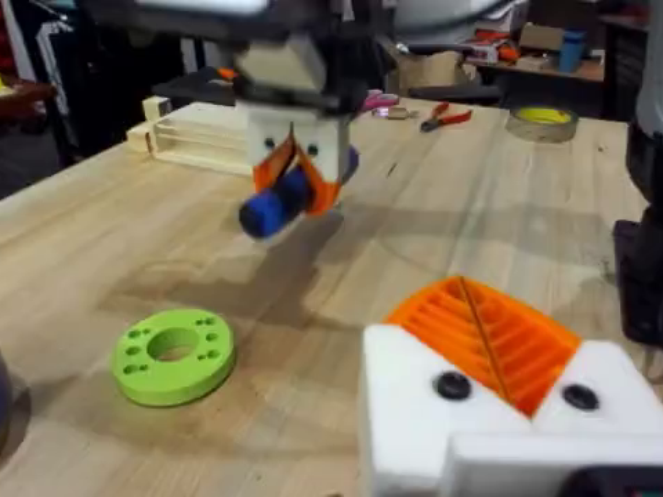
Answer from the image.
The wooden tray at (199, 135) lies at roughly 70.5 cm from the camera.
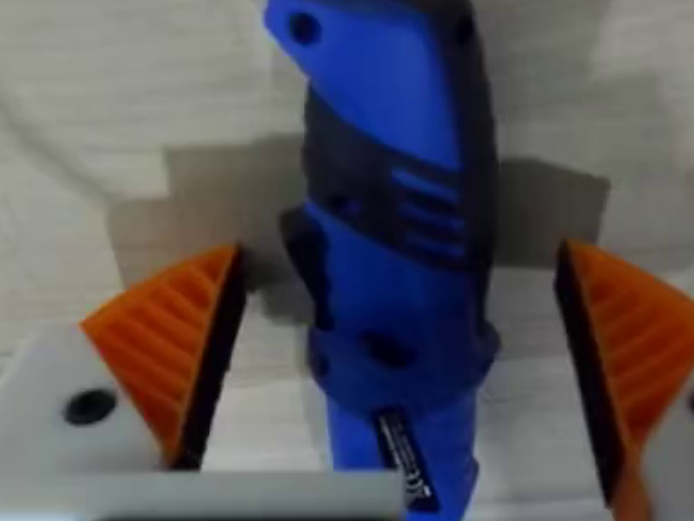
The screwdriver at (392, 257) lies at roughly 15.8 cm from the camera.
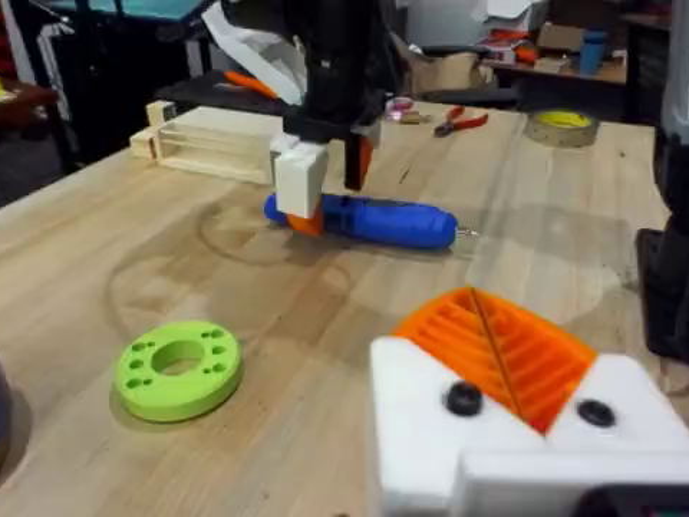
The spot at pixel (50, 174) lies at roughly 291.9 cm from the camera.
